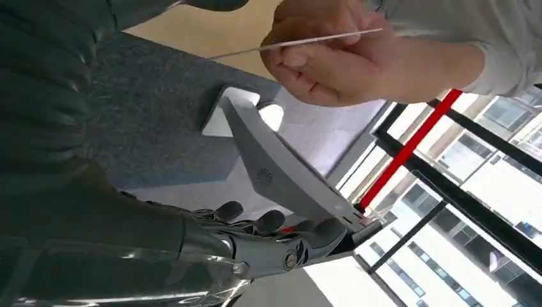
- Measure point (525, 242) to point (236, 42), straight line. I need it in feet. No need to be exact.
- 10 ft
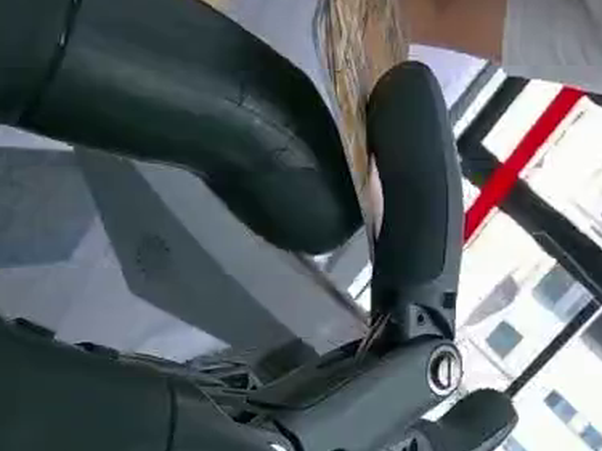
- Measure the sensor stand near (151, 259) to point (8, 188), straight line. I need it in feet. No need to be exact.
- 2 ft
